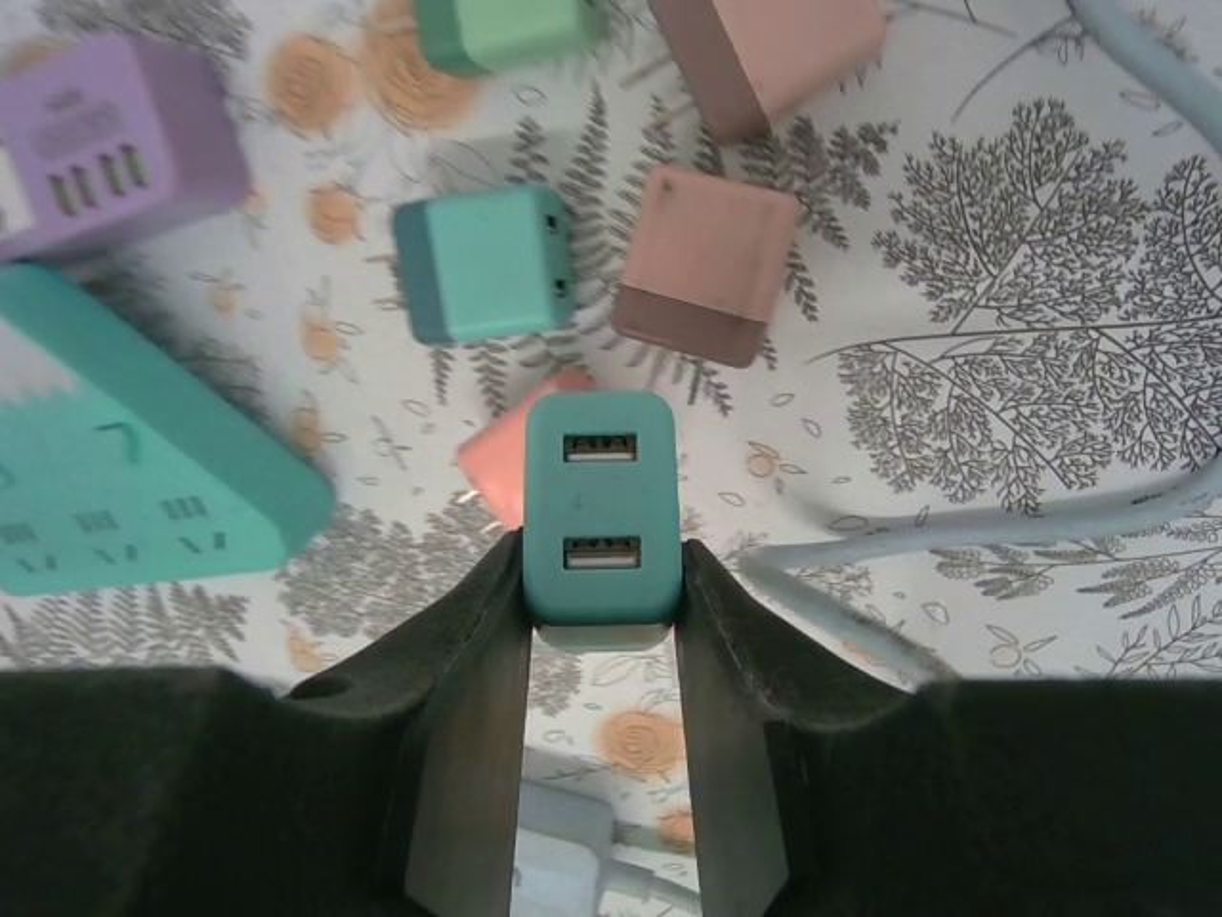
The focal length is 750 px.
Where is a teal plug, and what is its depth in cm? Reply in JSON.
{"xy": [600, 533], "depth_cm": 12.1}
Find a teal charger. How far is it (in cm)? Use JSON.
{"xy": [485, 262], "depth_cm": 20.9}
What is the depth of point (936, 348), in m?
0.209
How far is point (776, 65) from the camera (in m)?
0.176
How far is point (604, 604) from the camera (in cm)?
11.7
